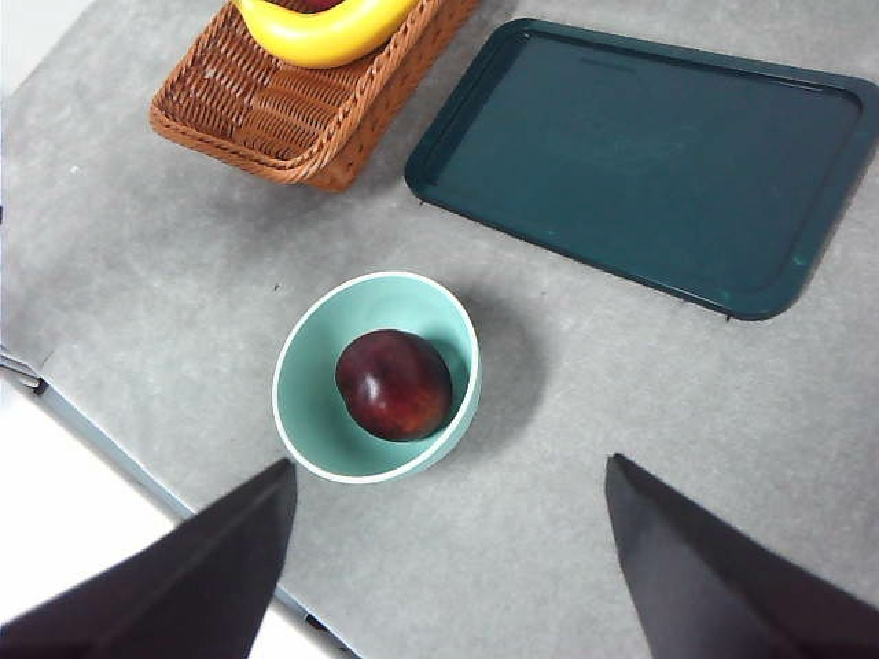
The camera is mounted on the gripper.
gripper opening for the dark maroon plum at (x=392, y=376) (metres)	0.059
closer to camera (the banana at (x=324, y=40) vs the dark teal tray at (x=691, y=172))	dark teal tray
further back: the wicker basket at (x=284, y=122) or the teal bowl at (x=322, y=435)	wicker basket
d(the wicker basket at (x=284, y=122), the banana at (x=324, y=40)) (metres)	0.072
